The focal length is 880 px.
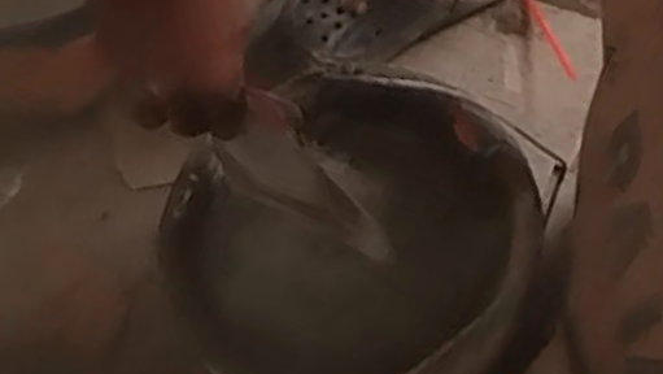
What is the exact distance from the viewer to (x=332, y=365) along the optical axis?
2.052ft

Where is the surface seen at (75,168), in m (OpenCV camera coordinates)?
(-0.226, -0.018, 0.816)

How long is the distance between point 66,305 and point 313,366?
254mm

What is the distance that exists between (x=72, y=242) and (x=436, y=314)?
0.341 meters

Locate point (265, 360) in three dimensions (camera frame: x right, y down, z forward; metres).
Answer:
(-0.044, 0.120, 0.633)

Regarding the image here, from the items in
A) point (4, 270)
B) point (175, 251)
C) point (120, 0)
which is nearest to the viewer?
point (120, 0)

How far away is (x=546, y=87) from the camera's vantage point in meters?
0.784

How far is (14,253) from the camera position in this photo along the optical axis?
0.791m

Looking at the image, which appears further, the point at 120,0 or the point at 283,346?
the point at 283,346

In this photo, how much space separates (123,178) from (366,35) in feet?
0.823

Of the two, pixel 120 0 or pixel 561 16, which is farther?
pixel 561 16

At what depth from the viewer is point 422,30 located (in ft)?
2.608

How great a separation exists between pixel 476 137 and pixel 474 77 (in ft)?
0.616

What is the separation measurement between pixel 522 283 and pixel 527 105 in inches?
9.97

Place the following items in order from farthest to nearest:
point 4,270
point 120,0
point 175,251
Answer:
point 4,270, point 175,251, point 120,0

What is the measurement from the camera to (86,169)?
2.668 feet

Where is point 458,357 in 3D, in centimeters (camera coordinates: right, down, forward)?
(8.2, 10.9, 56.7)

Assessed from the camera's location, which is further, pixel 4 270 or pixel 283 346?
pixel 4 270

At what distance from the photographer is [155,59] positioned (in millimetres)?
457

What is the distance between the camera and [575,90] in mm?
773

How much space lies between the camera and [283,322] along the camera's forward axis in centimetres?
64.6

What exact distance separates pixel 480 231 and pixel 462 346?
0.112m

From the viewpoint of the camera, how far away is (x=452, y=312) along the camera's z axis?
625 mm
